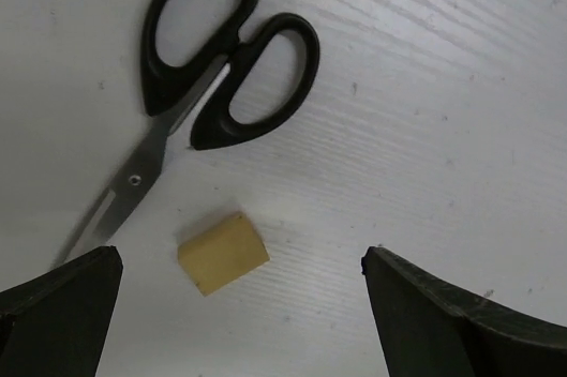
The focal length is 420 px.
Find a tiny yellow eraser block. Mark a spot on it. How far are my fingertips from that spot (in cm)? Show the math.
Where the fingertips would meet: at (241, 255), depth ≈ 14.9 cm
Tiny yellow eraser block: at (227, 251), depth ≈ 17.5 cm
Forward = object depth - fingertip depth = 17.5 - 14.9 = 2.6 cm
Right of the fingertips ≈ -0.7 cm
Down from the fingertips ≈ 0.1 cm
Total distance = √(forward² + right² + down²) = √(2.6² + (-0.7)² + 0.1²) = 2.7 cm
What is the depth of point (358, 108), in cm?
17.3
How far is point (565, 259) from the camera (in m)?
0.215
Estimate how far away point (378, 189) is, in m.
0.186
